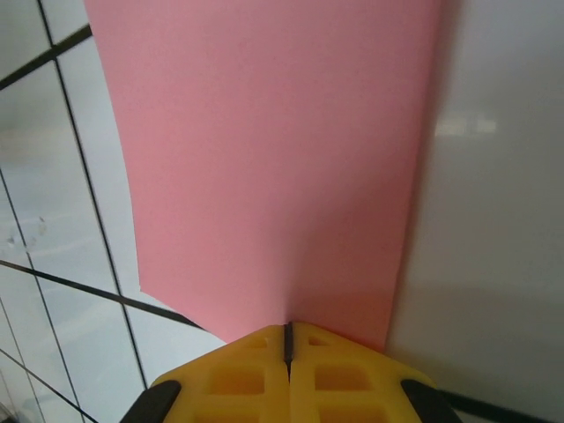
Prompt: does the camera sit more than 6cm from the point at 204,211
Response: yes

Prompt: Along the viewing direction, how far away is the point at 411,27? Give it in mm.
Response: 57mm

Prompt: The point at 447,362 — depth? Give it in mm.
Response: 71mm

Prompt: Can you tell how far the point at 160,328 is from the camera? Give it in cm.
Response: 13.7cm

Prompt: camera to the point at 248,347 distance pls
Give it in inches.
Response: 3.0in

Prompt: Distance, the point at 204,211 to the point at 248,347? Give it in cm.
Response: 4.2cm

